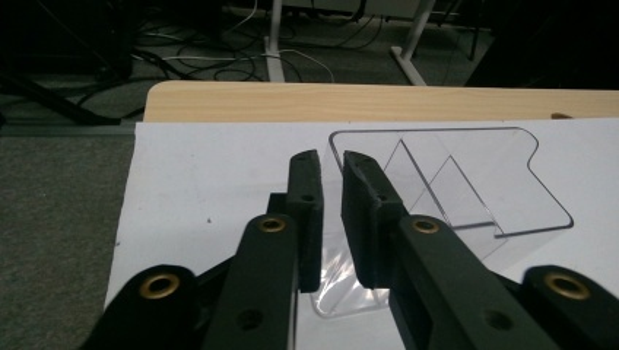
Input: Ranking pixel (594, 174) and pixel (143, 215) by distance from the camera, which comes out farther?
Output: pixel (594, 174)
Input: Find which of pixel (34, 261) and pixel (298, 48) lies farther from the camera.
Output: pixel (298, 48)
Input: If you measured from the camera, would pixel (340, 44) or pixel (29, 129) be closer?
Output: pixel (29, 129)
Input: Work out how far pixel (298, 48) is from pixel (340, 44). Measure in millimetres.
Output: approximately 286 mm
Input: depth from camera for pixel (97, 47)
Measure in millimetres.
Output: approximately 1138 mm
